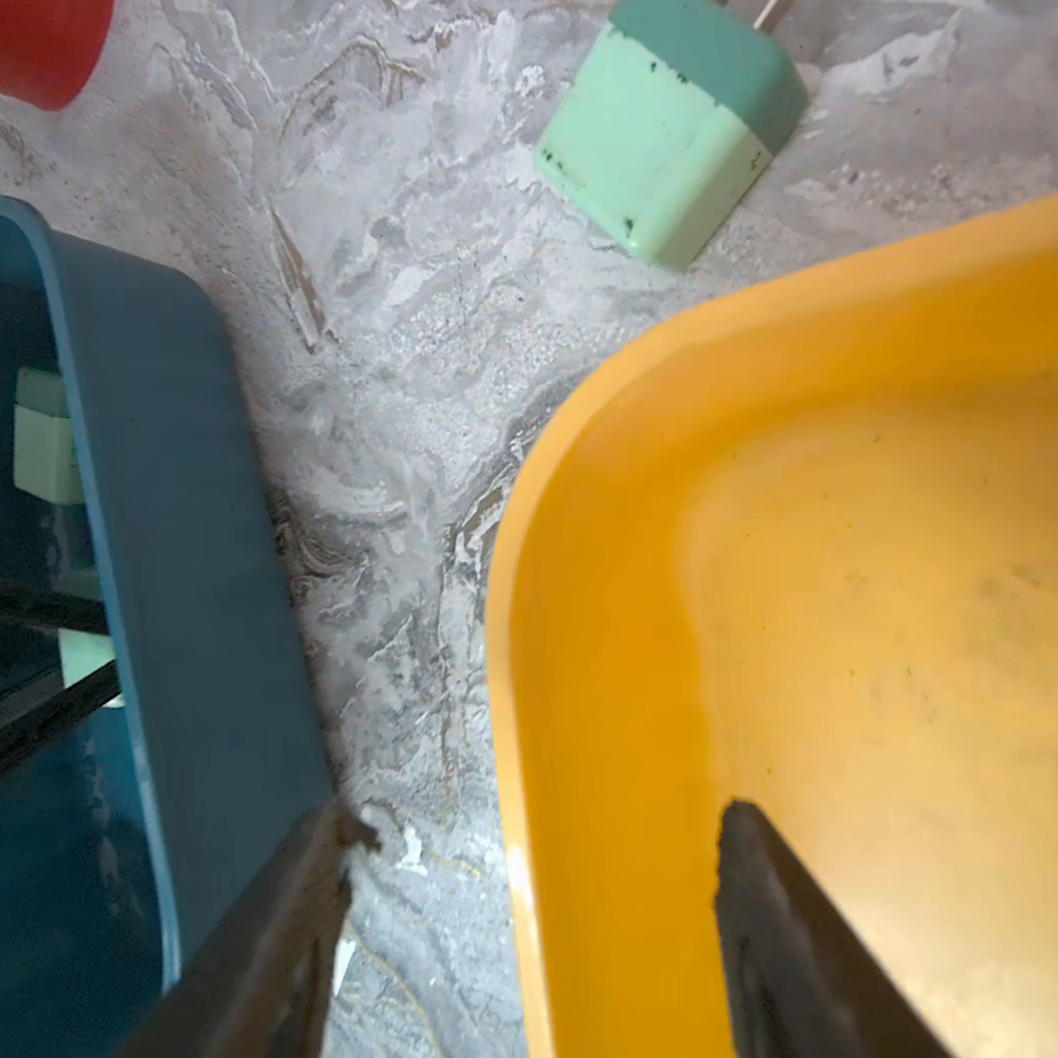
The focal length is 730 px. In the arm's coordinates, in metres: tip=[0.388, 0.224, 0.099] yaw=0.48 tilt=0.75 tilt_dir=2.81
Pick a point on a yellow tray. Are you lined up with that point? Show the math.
Yellow tray: at (548, 470)
Spot straight below the gripper: (745, 698)
Gap right in the picture ≈ -0.012 m
Gap up in the picture ≈ 0.047 m
Picture right, in the arm's axes = (cos(yaw), sin(yaw)) = (cos(0.48), sin(0.48)) = (0.887, 0.462)
Picture up, in the arm's axes = (-sin(yaw), cos(yaw)) = (-0.462, 0.887)
Move = gap right × picture right + gap up × picture up = -0.012 × (0.887, 0.462) + 0.047 × (-0.462, 0.887) = (-0.032, 0.036) m
Goal = tip + move = (0.388, 0.224) + (-0.032, 0.036) = (0.356, 0.260) m
Length of the move = √((-0.032)² + 0.036²) = 0.048 m
Lined up (within 0.02 m)? 0.048 ≥ 0.02, so no
